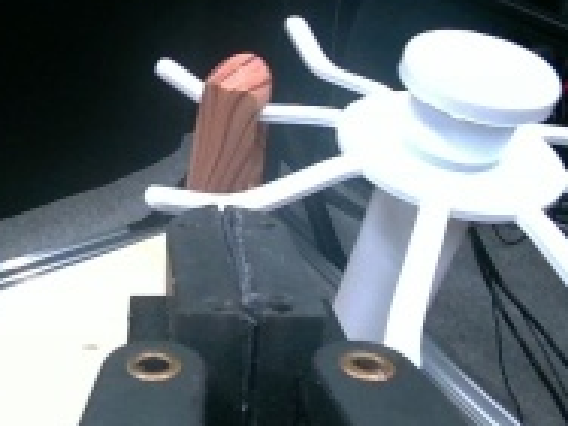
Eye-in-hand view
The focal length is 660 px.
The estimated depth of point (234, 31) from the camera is 167 centimeters.
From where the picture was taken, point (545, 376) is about 154 centimeters away.
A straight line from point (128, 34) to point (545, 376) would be 118 centimeters long.
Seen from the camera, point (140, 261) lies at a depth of 70 centimeters.
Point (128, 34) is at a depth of 145 centimeters.
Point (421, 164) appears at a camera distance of 12 centimeters.
